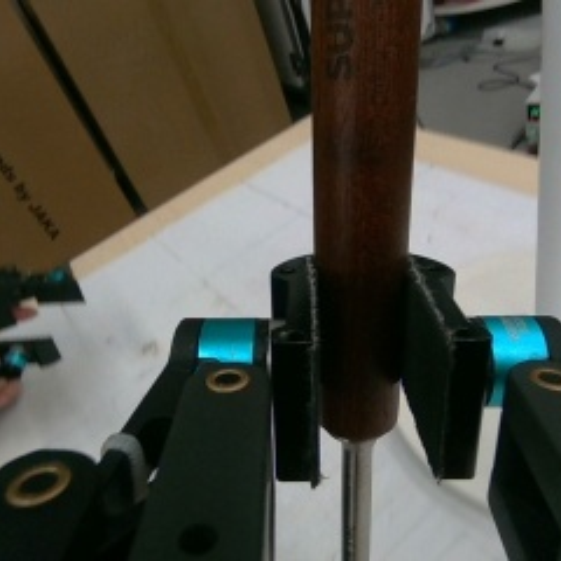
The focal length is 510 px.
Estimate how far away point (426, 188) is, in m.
0.504
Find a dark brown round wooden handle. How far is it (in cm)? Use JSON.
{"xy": [365, 29], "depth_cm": 8.2}
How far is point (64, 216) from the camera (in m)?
2.032
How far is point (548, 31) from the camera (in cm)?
19.2
